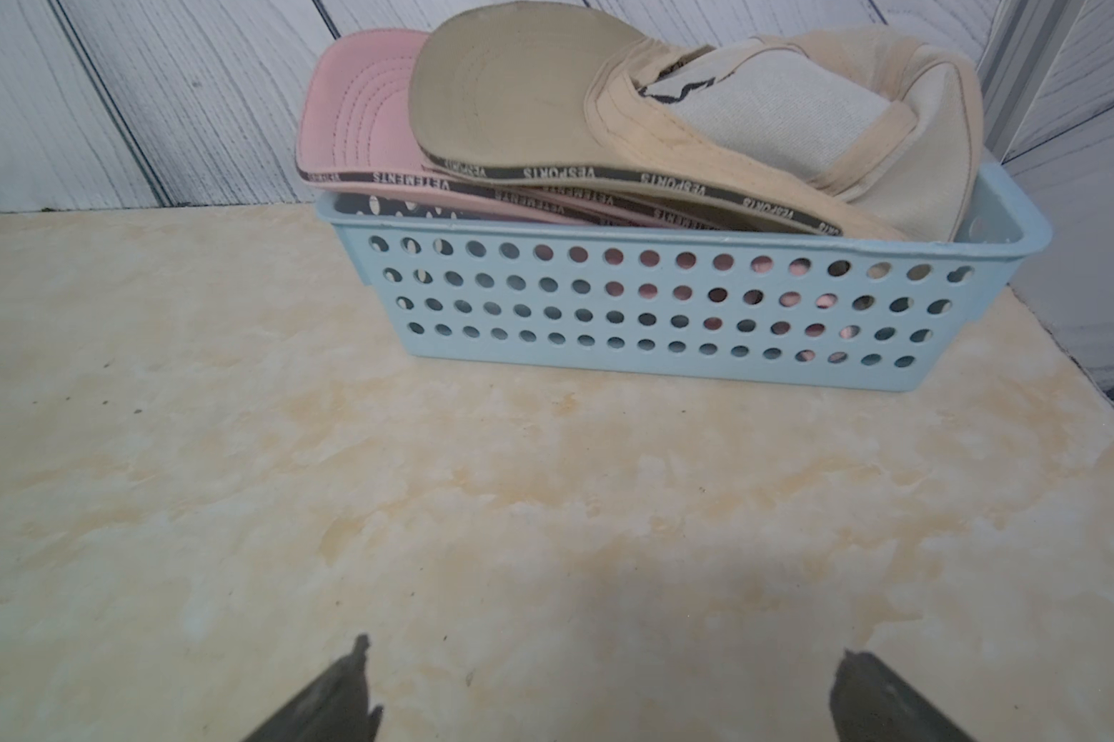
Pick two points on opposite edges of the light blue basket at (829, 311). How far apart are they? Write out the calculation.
Physical size ≈ 26.8 cm
Edge pixels: (383, 303), (1012, 274)
Apparent size = √((1012 - 383)² + (303 - 274)²) = 630 px
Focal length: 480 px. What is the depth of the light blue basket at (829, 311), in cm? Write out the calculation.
Depth = focal length · physical size / apparent size = 480 · 26.8 / 630 = 20.4 cm
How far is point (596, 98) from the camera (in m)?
0.213
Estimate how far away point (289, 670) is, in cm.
16.5
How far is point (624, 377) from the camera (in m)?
0.240
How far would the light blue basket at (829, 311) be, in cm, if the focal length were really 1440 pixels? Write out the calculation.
Depth = focal length · physical size / apparent size = 1440 · 26.8 / 630 = 61.3 cm
